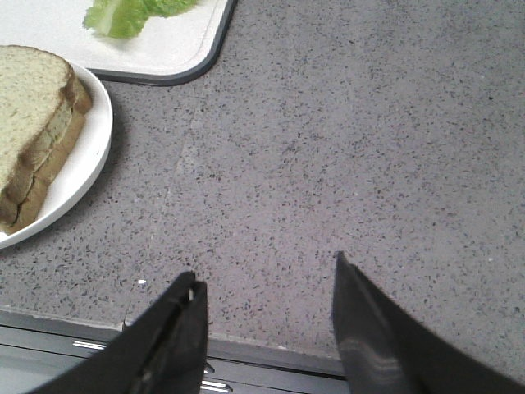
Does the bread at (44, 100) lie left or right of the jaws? left
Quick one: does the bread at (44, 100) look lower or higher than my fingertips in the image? higher
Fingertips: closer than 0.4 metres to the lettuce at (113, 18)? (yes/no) yes
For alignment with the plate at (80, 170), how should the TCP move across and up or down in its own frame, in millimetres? left by 135 millimetres, down by 21 millimetres
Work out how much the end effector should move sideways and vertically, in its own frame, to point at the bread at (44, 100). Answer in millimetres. left by 158 millimetres, up by 27 millimetres
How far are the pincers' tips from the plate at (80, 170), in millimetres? about 228 millimetres
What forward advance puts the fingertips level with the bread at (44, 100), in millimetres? about 195 millimetres
